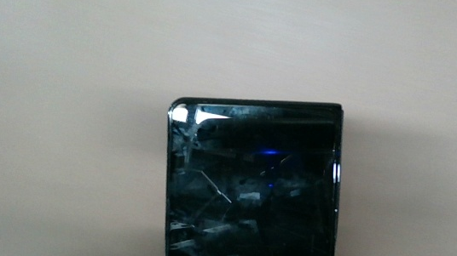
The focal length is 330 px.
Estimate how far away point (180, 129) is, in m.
0.126
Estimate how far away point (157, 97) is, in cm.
19.7
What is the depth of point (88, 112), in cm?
20.2
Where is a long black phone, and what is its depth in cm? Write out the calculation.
Location: (253, 165)
Edge pixels: (166, 224), (336, 228)
Size in pixels = √((336 − 166)² + (228 − 224)²) = 170 px
Real size ≈ 6.7 cm
Distance from the camera = focal length × real size ÷ size in pixels = 330 × 6.7 ÷ 170 = 13.0 cm
